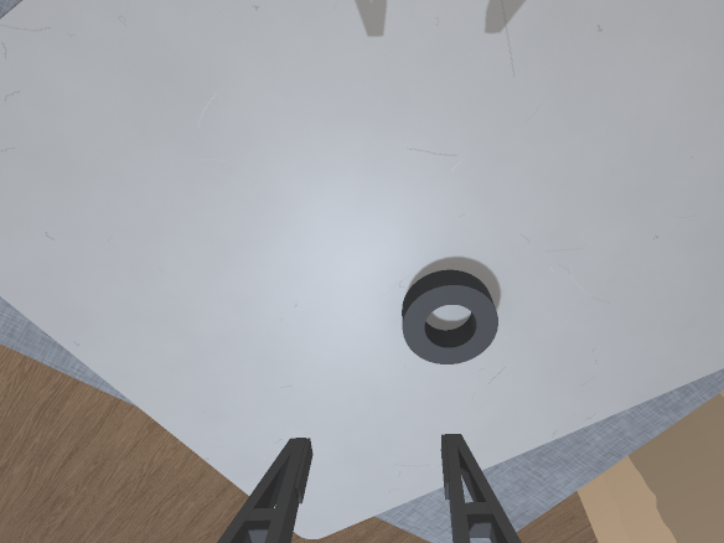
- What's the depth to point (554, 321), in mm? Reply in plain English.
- It's 280 mm away.
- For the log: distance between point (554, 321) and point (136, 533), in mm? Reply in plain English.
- About 2285 mm.
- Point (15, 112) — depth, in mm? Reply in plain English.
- About 242 mm from the camera.
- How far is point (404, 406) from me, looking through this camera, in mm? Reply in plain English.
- Maybe 321 mm.
